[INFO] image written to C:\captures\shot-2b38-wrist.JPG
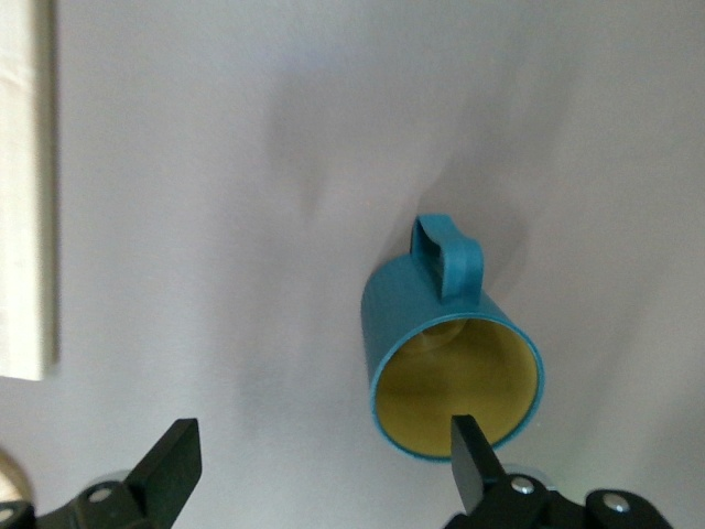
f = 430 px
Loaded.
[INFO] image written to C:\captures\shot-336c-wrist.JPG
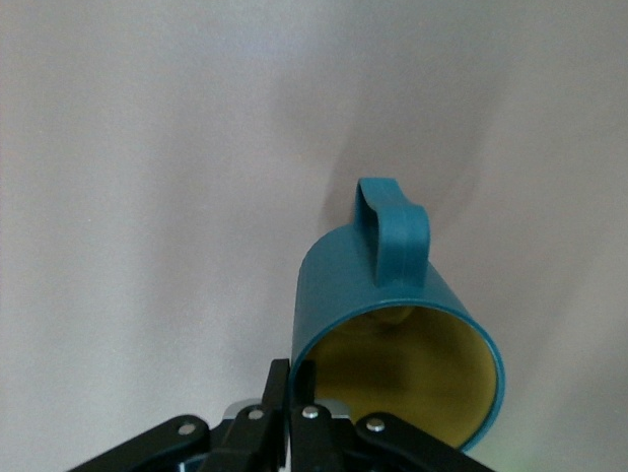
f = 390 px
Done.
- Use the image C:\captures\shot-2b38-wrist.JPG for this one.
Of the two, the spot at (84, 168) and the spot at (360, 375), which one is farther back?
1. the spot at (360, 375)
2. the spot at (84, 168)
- 1
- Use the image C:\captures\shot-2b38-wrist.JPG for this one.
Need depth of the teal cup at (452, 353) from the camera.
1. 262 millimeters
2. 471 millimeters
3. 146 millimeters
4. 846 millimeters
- 1
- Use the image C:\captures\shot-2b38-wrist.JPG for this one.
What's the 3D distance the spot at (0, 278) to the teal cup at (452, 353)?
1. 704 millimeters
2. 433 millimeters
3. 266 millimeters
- 3
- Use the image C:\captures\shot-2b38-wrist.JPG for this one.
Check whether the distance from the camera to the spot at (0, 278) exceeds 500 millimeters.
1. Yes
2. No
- 2
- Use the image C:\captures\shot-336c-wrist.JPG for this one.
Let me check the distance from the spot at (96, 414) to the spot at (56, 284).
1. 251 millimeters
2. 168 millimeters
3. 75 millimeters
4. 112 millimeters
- 4
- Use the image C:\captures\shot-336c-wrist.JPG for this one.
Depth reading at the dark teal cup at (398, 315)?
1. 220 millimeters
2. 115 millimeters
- 1
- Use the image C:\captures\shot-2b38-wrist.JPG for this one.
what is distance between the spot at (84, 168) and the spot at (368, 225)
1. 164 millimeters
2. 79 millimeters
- 1
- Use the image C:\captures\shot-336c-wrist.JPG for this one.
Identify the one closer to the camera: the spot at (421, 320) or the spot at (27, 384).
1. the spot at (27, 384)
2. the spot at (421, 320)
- 2
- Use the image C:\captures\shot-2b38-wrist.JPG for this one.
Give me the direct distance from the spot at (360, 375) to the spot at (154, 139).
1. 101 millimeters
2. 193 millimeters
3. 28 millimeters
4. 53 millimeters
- 2
